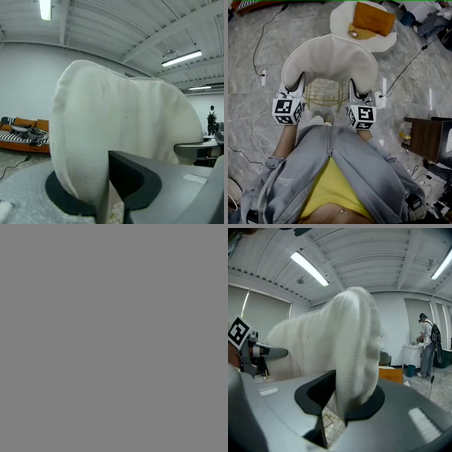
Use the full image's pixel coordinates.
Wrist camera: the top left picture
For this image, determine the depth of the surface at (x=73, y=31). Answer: 145 centimetres.
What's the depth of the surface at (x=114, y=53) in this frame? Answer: 240 centimetres, roughly.
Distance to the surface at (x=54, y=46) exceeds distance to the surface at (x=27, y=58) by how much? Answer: 33 centimetres behind.
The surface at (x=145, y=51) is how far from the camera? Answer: Estimated at 218 centimetres.
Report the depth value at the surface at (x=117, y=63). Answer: Roughly 268 centimetres from the viewpoint.
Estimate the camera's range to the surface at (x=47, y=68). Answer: Estimated at 164 centimetres.
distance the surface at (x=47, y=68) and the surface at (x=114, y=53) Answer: Straight line: 197 centimetres.
